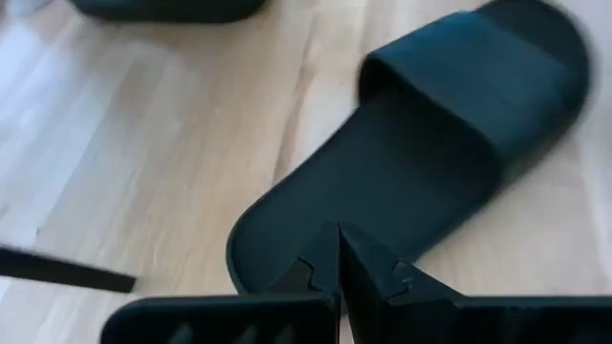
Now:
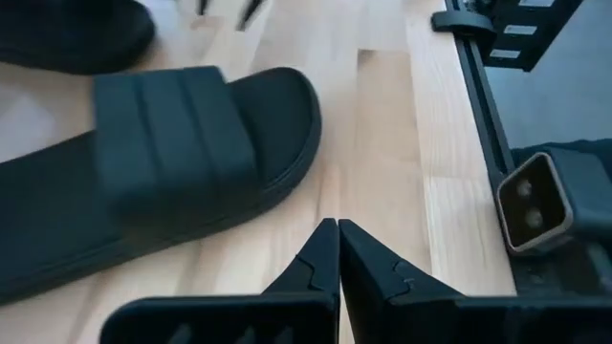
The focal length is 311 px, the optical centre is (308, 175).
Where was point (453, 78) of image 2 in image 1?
out of view
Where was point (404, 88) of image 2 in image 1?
out of view
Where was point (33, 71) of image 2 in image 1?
[180, 28]
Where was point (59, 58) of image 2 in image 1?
[202, 13]
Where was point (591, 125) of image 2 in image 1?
out of view
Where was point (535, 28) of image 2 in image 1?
out of view
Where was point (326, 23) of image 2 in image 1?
out of view
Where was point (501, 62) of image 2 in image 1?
out of view
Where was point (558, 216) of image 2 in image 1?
out of view
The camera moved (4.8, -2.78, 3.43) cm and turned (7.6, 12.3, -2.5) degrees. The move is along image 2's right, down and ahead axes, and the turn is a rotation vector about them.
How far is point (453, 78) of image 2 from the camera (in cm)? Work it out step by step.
In image 1: out of view, so can't triangulate
Estimated depth ≈ 26.8 cm
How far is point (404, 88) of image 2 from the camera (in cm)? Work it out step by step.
In image 1: out of view, so can't triangulate
Estimated depth ≈ 26.1 cm
